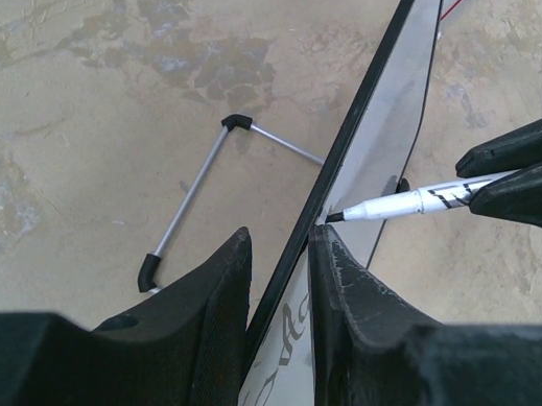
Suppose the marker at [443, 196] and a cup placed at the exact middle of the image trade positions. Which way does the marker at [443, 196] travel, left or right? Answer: left
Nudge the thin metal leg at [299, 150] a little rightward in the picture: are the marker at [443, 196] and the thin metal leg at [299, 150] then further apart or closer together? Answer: closer together
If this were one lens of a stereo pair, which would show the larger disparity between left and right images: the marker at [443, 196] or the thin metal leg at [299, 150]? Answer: the marker
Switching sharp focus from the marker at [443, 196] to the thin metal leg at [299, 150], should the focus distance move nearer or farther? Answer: farther
